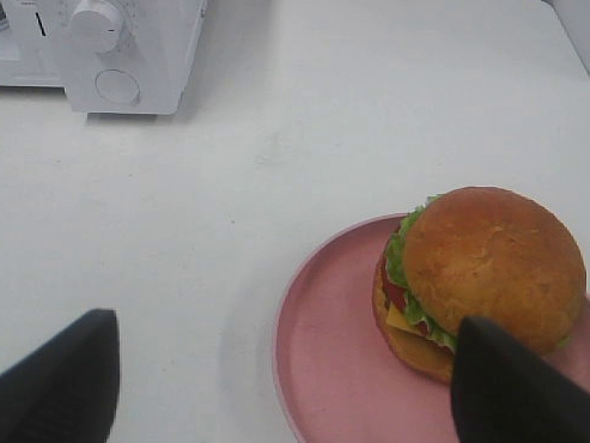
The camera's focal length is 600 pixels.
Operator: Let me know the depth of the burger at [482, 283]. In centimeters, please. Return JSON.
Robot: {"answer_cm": 31.1}
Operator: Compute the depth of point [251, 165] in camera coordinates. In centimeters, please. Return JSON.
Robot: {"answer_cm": 50.5}
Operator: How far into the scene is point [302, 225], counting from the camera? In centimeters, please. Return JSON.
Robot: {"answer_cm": 46.1}
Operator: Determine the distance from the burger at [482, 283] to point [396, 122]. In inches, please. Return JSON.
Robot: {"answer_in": 10.2}
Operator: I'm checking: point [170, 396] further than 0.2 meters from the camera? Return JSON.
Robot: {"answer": true}
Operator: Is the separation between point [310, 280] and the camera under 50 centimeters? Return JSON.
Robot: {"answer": true}
